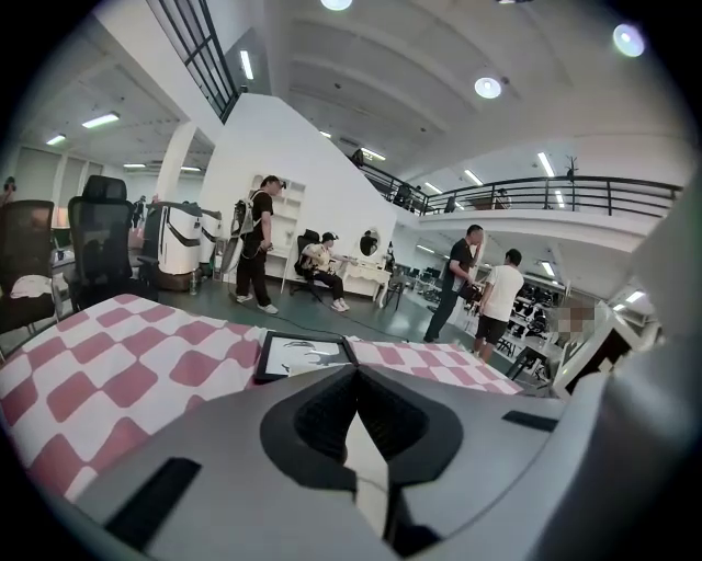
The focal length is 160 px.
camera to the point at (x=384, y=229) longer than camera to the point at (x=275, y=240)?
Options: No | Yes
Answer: Yes
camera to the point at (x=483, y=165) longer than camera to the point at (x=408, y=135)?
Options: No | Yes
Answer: No
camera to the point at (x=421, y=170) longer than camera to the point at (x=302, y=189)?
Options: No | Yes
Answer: Yes
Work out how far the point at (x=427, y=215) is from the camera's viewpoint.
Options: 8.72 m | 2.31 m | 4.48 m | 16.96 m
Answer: 4.48 m
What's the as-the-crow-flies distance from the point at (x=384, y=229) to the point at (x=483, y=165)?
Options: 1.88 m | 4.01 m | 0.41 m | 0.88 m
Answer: 4.01 m
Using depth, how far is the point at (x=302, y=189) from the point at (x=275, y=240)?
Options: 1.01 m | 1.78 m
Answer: 1.01 m
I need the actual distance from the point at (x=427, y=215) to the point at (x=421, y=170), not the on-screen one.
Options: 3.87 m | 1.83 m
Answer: 1.83 m
